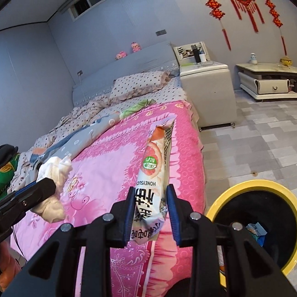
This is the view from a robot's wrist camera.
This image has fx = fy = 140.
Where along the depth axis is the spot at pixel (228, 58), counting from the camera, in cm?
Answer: 163.1 centimeters or so.
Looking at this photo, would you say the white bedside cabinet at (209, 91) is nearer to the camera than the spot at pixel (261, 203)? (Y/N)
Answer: N.
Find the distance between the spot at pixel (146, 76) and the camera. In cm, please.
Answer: Roughly 157.9 centimeters from the viewpoint.
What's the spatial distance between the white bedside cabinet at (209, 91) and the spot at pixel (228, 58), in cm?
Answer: Approximately 133.4 centimeters.
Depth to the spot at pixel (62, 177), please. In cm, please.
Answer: Looks like 12.5 centimeters.
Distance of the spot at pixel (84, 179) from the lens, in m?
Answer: The depth is 0.523 meters.
